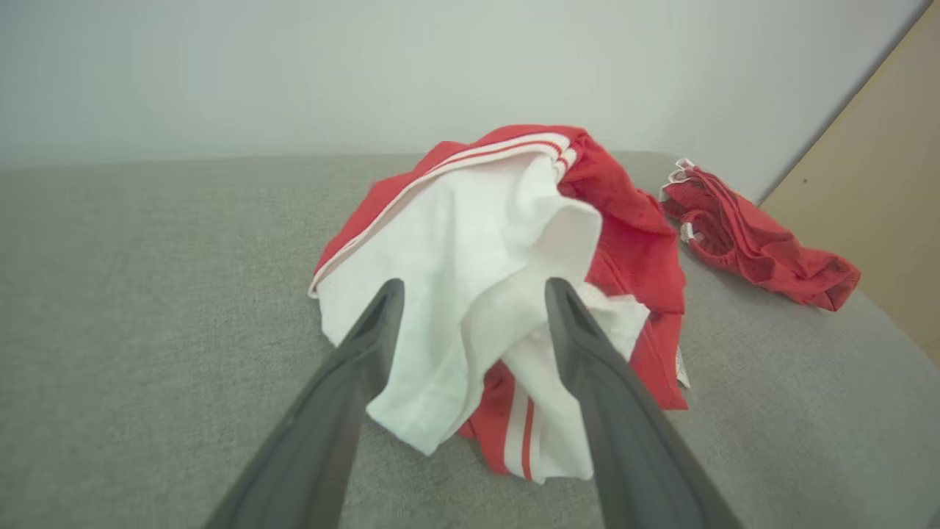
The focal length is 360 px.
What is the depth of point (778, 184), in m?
1.16
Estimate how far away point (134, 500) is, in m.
0.13
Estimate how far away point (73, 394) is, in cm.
14.9
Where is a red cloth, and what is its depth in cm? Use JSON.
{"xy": [749, 247], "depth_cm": 31.2}
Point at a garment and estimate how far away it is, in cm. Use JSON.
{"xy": [517, 210], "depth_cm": 12.8}
